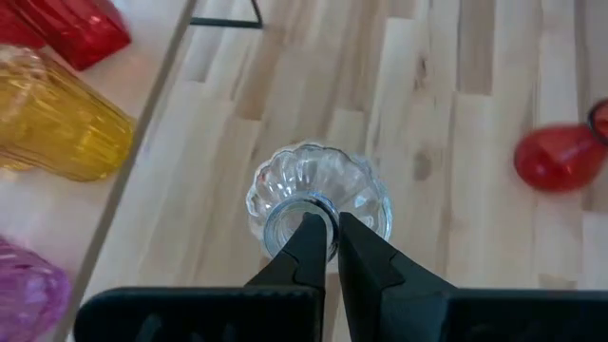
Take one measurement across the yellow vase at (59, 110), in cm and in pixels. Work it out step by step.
Physical size ≈ 5.7 cm
Opposite edges: (42, 167), (71, 75)
Apparent size = √((71 − 42)² + (167 − 75)²) = 96 px
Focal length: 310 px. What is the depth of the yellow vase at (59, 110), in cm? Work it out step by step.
Depth = focal length × physical size / apparent size = 310 × 5.7 / 96 = 18.4 cm
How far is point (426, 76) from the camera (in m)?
0.376
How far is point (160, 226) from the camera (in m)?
0.359
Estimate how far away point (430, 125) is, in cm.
35.5
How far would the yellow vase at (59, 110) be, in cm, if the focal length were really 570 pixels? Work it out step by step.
Depth = focal length × physical size / apparent size = 570 × 5.7 / 96 = 33.8 cm
